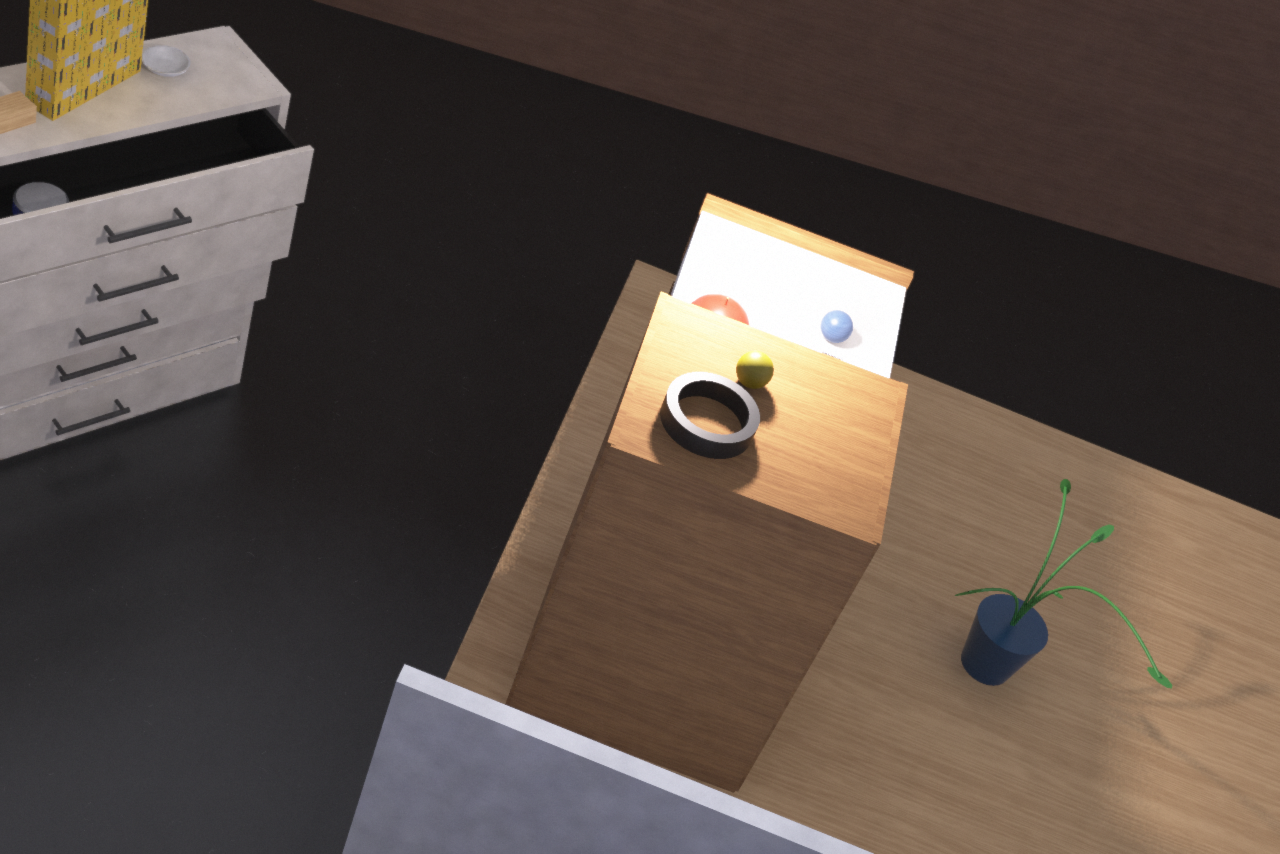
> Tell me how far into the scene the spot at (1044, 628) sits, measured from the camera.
2.29 m
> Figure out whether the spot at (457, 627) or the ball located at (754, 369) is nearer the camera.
the ball located at (754, 369)
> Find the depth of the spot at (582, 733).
2.07 m
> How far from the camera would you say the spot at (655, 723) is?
2.03 m
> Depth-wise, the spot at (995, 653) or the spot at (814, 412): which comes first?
the spot at (814, 412)
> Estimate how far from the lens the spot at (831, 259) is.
2.13 m
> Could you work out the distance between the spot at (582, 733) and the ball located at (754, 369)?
0.50 m
